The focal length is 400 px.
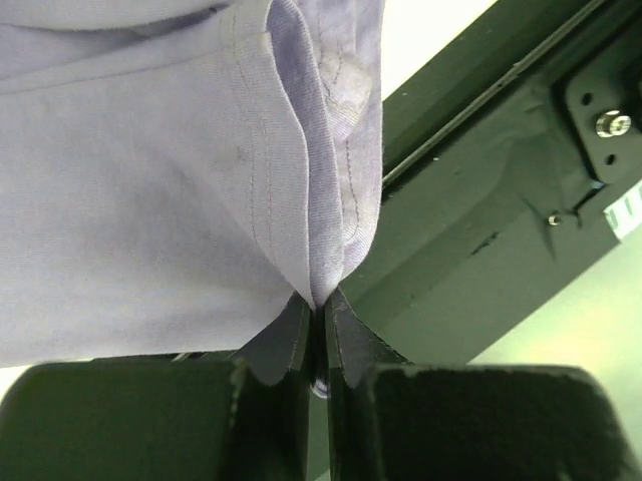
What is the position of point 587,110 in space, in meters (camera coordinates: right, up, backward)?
(0.134, 0.069, -0.197)

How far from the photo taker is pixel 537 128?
19.8 cm

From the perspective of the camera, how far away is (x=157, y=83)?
137mm

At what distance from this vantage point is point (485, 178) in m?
0.203

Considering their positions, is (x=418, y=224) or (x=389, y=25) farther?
(x=418, y=224)

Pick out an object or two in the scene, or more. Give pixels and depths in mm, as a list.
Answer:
- black frame rail (482,200): 208 mm

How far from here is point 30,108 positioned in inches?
5.40

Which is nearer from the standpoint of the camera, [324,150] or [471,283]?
[324,150]

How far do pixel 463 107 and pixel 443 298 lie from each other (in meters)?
0.105

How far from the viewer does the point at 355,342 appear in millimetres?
89

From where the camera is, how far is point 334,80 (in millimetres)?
141

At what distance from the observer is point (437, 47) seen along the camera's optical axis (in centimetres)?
17.3

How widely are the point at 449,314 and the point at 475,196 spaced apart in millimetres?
72

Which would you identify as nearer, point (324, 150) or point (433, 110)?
point (324, 150)

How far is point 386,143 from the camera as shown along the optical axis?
18.6 centimetres

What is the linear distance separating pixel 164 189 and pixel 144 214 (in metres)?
0.014

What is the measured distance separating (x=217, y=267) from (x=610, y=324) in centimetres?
27.4

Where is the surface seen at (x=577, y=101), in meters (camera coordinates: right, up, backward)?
(0.126, 0.072, -0.194)
